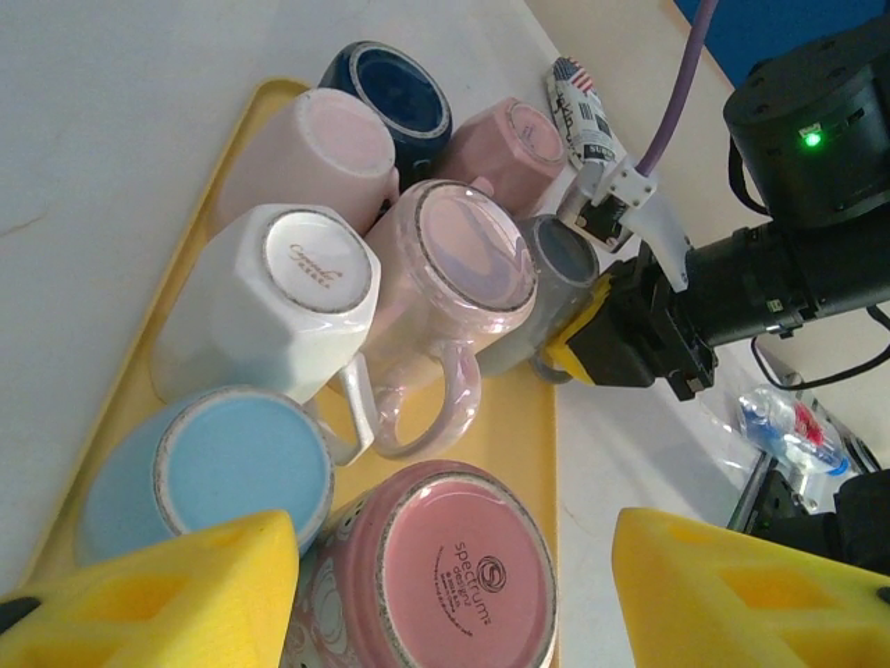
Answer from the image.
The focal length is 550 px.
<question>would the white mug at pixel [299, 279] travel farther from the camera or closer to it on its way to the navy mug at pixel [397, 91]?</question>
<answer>Farther</answer>
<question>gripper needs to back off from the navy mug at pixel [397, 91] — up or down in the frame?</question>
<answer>Down</answer>
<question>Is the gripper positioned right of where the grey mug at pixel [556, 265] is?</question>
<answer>Nope</answer>
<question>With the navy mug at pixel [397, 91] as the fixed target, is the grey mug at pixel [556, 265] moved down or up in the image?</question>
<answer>Up</answer>
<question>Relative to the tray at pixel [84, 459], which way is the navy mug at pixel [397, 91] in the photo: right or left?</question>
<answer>Right</answer>
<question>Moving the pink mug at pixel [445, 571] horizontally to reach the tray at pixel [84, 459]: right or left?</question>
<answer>Left</answer>
